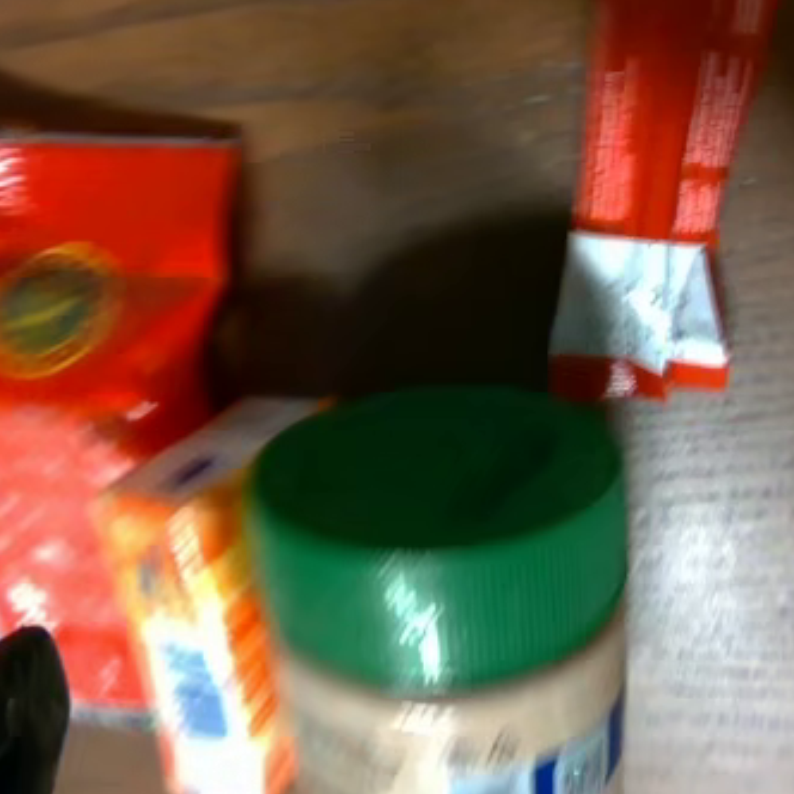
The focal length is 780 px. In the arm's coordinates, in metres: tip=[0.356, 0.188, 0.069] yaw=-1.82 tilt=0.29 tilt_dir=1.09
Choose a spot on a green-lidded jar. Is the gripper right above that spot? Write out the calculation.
Green-lidded jar: pixel (441, 520)
Going straight down, the gripper lands at: (457, 604)
Error right in the picture ~ -0.005 m
Error up in the picture ~ 0.008 m
Picture right, in the arm's axes = (cos(yaw), sin(yaw)) = (cos(-1.82), sin(-1.82)) = (-0.247, -0.969)
Picture up, in the arm's axes = (-sin(yaw), cos(yaw)) = (0.969, -0.247)
Move = error right * picture right + error up * picture up = -0.005 * (-0.247, -0.969) + 0.008 * (0.969, -0.247) = (0.009, 0.003) m
Goal = tip + move = (0.356, 0.188) + (0.009, 0.003) = (0.365, 0.191) m
Length of the move = sqrt(0.009**2 + 0.003**2) = 0.009 m
Lined up (within 0.02 m)? 0.009 < 0.02, so yes
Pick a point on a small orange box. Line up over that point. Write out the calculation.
Small orange box: pixel (170, 510)
Going straight down, the gripper lands at: (457, 604)
Error right in the picture ~ -0.055 m
Error up in the picture ~ 0.000 m
Picture right, in the arm's axes = (cos(yaw), sin(yaw)) = (cos(-1.82), sin(-1.82)) = (-0.247, -0.969)
Picture up, in the arm's axes = (-sin(yaw), cos(yaw)) = (0.969, -0.247)
Move = error right * picture right + error up * picture up = -0.055 * (-0.247, -0.969) + 0.000 * (0.969, -0.247) = (0.014, 0.053) m
Goal = tip + move = (0.356, 0.188) + (0.014, 0.053) = (0.370, 0.241) m
Length of the move = sqrt(0.014**2 + 0.053**2) = 0.055 m
Lined up before the move (within 0.02 m)? 0.055 >= 0.02, so no
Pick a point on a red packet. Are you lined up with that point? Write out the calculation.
Red packet: pixel (685, 20)
Going straight down, the gripper lands at: (457, 604)
Error right in the picture ~ 0.022 m
Error up in the picture ~ 0.079 m
Picture right, in the arm's axes = (cos(yaw), sin(yaw)) = (cos(-1.82), sin(-1.82)) = (-0.247, -0.969)
Picture up, in the arm's axes = (-sin(yaw), cos(yaw)) = (0.969, -0.247)
Move = error right * picture right + error up * picture up = 0.022 * (-0.247, -0.969) + 0.079 * (0.969, -0.247) = (0.071, -0.041) m
Goal = tip + move = (0.356, 0.188) + (0.071, -0.041) = (0.427, 0.147) m
Length of the move = sqrt(0.071**2 + (-0.041)**2) = 0.082 m
Lined up (within 0.02 m)? 0.082 >= 0.02, so no
